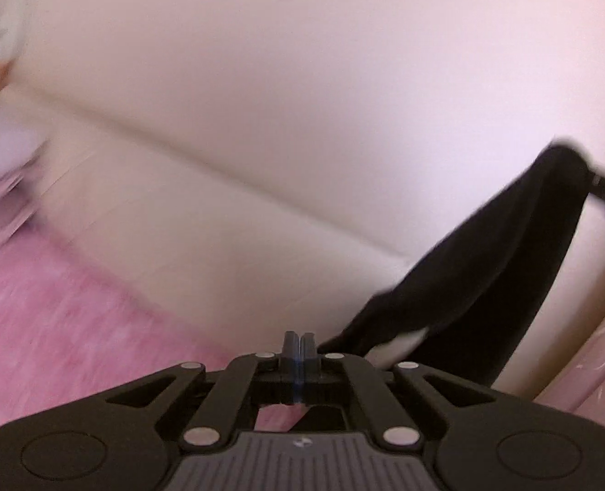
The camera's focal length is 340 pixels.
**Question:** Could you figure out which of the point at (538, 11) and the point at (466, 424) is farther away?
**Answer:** The point at (538, 11) is further.

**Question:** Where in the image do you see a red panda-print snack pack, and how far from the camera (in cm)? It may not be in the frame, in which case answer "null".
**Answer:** null

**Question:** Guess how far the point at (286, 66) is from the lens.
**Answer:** Depth: 56.8 cm.

